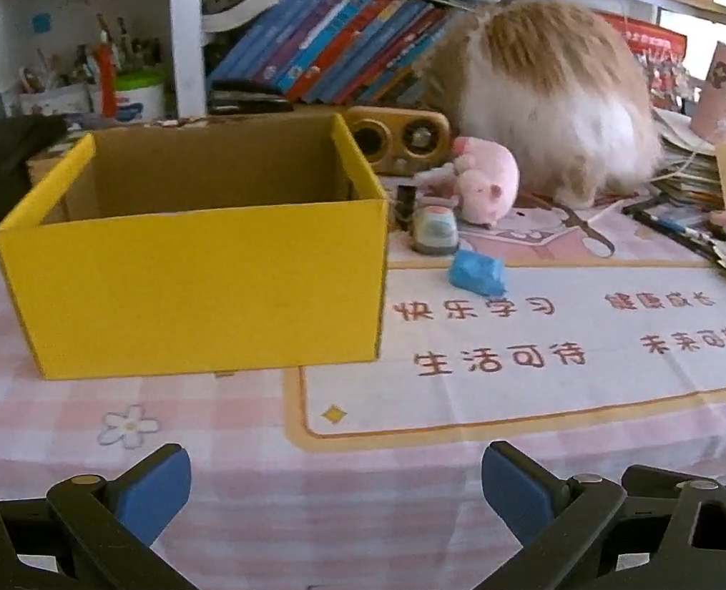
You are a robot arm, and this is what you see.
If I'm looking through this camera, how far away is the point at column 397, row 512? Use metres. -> Depth: 0.304 m.
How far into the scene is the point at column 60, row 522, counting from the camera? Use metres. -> About 0.074 m.
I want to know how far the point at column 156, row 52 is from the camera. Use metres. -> The point at column 156, row 52 sits about 0.869 m away.
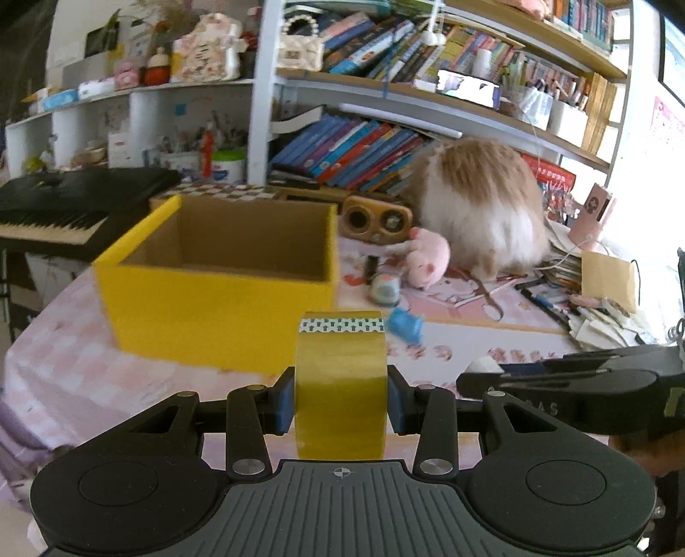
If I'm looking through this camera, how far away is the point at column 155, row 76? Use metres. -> Depth: 0.575 m.
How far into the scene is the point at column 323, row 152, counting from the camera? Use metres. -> About 0.738 m.
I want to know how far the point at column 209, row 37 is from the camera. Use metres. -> The point at column 209, row 37 sits about 0.488 m away.
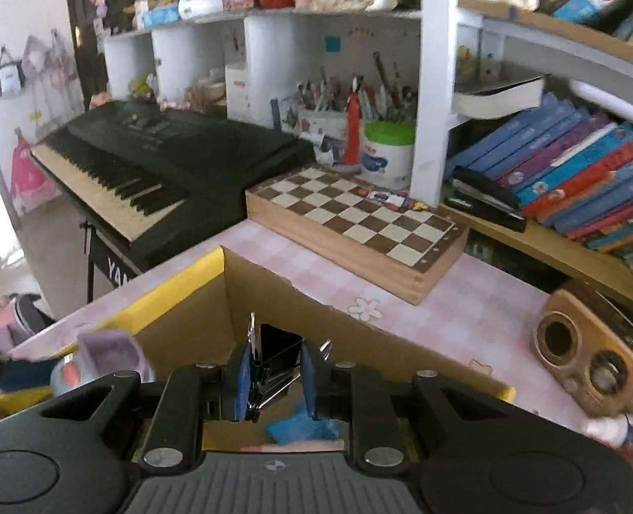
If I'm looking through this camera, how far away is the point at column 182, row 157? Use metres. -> Depth: 0.641 m.
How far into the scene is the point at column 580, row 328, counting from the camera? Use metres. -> About 0.282 m.
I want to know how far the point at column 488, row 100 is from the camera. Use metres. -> The point at column 488, row 100 sits about 0.415 m away.
